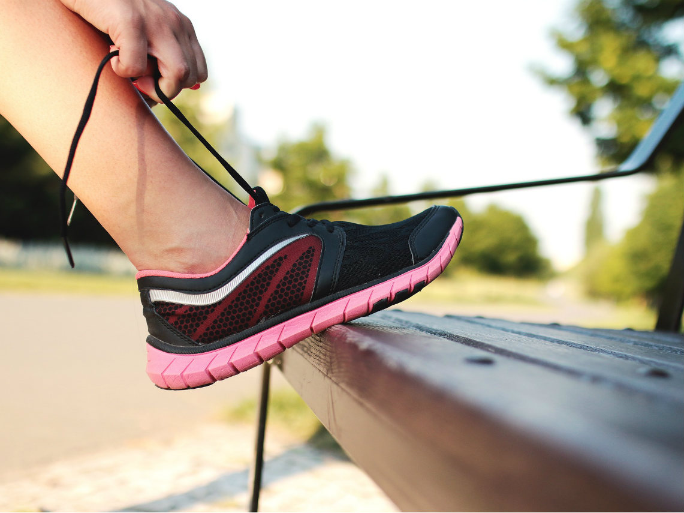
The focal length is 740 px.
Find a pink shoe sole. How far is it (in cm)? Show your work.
Pixel: (292, 329)
Opposite edges: (155, 384), (454, 252)
Size in pixels = √((454 − 155)² + (384 − 252)²) = 327 px
Actual size ≈ 24.7 cm
Depth = focal length × actual size / size in pixels = 740 × 24.7 / 327 = 55.9 cm
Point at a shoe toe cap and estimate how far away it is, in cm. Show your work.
Pixel: (432, 231)
Opposite edges: (413, 257), (451, 207)
Size in pixels = √((451 − 413)² + (257 − 207)²) = 63 px
Actual size ≈ 5.2 cm
Depth = focal length × actual size / size in pixels = 740 × 5.2 / 63 = 61.1 cm
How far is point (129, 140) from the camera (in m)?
0.543
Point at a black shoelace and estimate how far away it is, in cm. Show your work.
Pixel: (195, 132)
Opposite edges: (72, 140), (333, 224)
Size in pixels = √((333 − 72)² + (224 − 140)²) = 274 px
Actual size ≈ 21.7 cm
Depth = focal length × actual size / size in pixels = 740 × 21.7 / 274 = 58.6 cm
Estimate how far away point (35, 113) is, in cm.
53.2
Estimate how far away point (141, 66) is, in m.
0.522
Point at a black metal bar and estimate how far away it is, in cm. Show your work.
Pixel: (455, 191)
Opposite edges: (300, 210), (639, 169)
Size in pixels = √((639 − 300)² + (210 − 169)²) = 341 px
Actual size ≈ 42.1 cm
Depth = focal length × actual size / size in pixels = 740 × 42.1 / 341 = 91.4 cm
